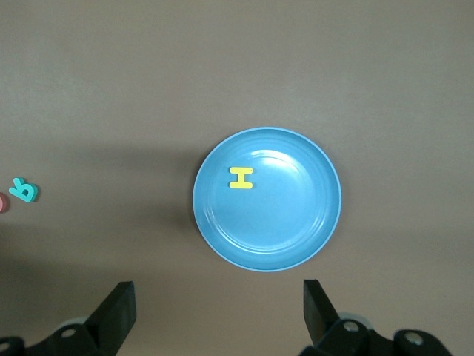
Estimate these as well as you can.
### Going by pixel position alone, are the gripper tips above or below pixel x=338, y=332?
Above

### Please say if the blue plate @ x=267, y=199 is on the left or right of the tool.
Right

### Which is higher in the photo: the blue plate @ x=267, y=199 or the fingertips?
The blue plate @ x=267, y=199

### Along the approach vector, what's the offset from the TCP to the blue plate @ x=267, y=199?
23.8cm

